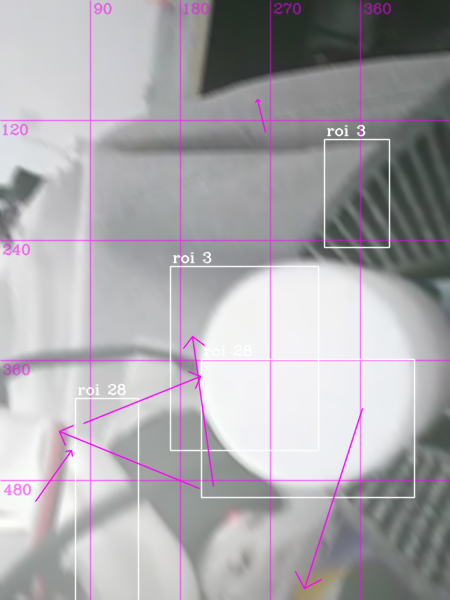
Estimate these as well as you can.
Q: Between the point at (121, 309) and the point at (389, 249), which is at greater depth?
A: The point at (121, 309).
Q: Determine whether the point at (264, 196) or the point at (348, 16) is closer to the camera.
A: The point at (264, 196).
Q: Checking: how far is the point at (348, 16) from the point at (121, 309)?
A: 1369 mm.
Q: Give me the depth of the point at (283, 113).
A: 580 mm.
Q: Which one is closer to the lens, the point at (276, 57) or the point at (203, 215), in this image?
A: The point at (203, 215).
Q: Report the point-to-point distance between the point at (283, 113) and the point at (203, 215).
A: 107 mm.
